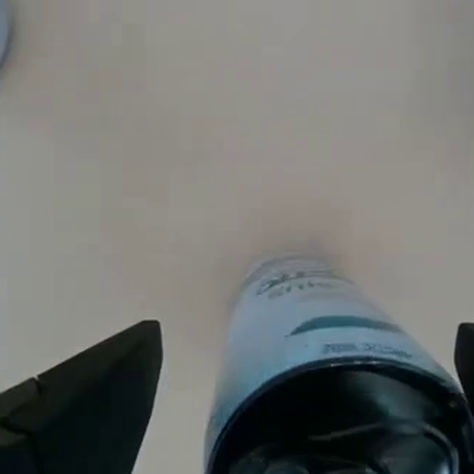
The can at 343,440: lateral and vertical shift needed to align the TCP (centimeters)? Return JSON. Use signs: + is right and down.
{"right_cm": 0.5, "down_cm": 1.1}
